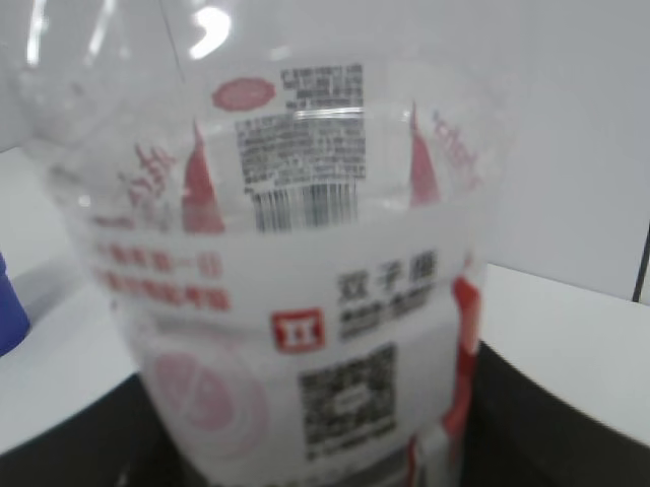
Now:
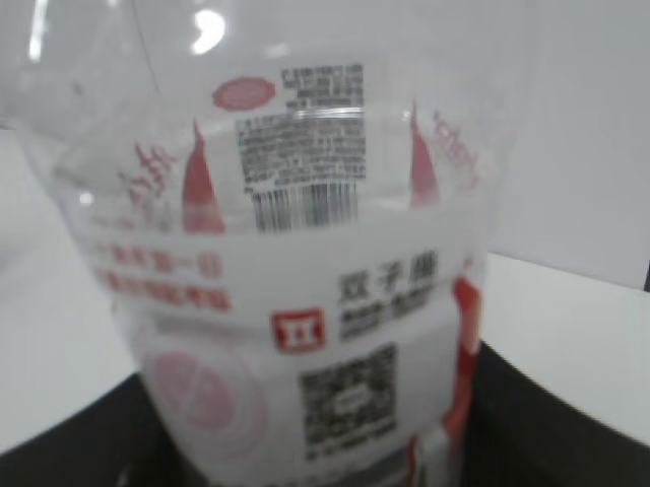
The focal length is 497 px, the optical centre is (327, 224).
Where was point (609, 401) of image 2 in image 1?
[603, 404]
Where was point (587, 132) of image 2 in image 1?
[586, 178]
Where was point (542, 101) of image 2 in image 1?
[548, 152]
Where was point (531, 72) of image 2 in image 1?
[538, 128]
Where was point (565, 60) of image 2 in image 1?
[567, 120]
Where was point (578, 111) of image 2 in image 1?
[578, 161]
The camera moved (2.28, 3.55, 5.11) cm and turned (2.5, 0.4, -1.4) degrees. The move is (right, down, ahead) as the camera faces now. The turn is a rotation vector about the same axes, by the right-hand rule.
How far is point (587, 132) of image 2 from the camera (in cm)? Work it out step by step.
Same point in image 1: (586, 178)
Lens distortion: small
With the camera's turn undone = (586, 178) rotated by (-2.5, -0.4, 1.4) degrees = (582, 206)
Disparity in y = 206 − 132 = 74 px
Pixels from centre = 206 − 224 = -18 px
Depth = (focal length × move down − pixels from centre × move ahead) / disparity = (497 × 3.55 − (-18) × 5.11) / 74 = (1764.35 − (-91.98)) / 74 = 1856.33 / 74 = 25.1 cm
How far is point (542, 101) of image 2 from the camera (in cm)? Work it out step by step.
Same point in image 1: (548, 152)
Lens distortion: small
With the camera's turn undone = (548, 152) rotated by (-2.5, -0.4, 1.4) degrees = (544, 180)
Disparity in y = 180 − 101 = 79 px
Pixels from centre = 180 − 224 = -44 px
Depth = (focal length × move down − pixels from centre × move ahead) / disparity = (497 × 3.55 − (-44) × 5.11) / 79 = (1764.35 − (-224.84)) / 79 = 1989.19 / 79 = 25.2 cm
